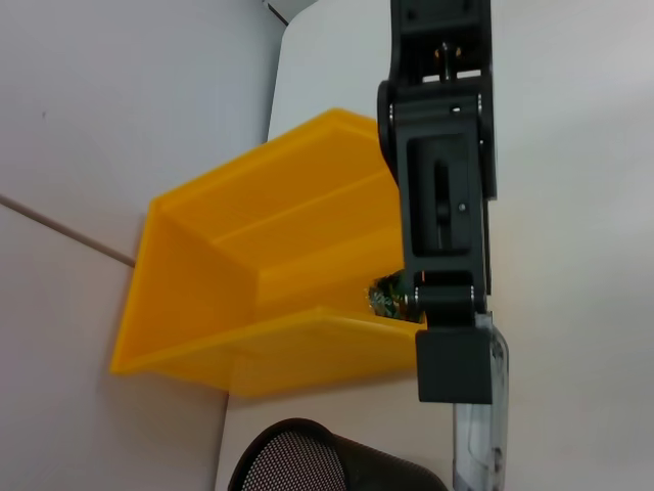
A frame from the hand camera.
Pixel <125, 82> has a depth from the camera of 51.9 centimetres.
Pixel <526, 35> has a depth from the camera of 46.9 centimetres.
Pixel <53, 445> has a depth from the camera of 39.4 centimetres.
Pixel <14, 83> has a depth from the camera of 43.7 centimetres.
